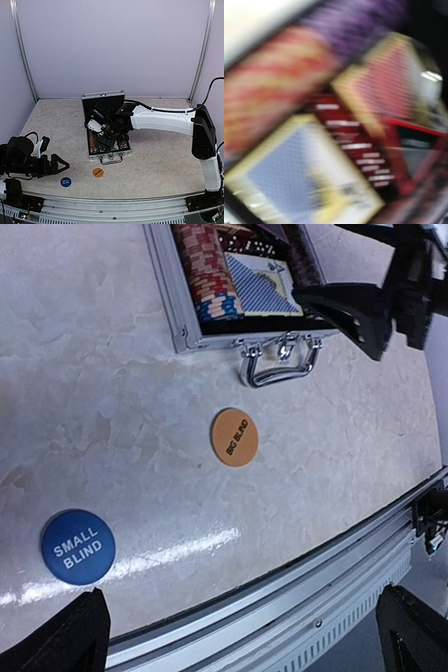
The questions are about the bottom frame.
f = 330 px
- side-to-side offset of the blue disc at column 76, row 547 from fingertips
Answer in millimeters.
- 103 mm to the left
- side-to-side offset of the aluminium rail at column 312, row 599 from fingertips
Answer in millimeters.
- 79 mm to the right
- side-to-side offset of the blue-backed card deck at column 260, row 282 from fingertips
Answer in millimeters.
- 21 mm to the right
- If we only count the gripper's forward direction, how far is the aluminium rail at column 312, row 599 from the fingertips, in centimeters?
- 15.7 cm
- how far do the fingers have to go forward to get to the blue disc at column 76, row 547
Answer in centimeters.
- 7.8 cm
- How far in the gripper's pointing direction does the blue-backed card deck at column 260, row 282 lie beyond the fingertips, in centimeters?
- 25.6 cm
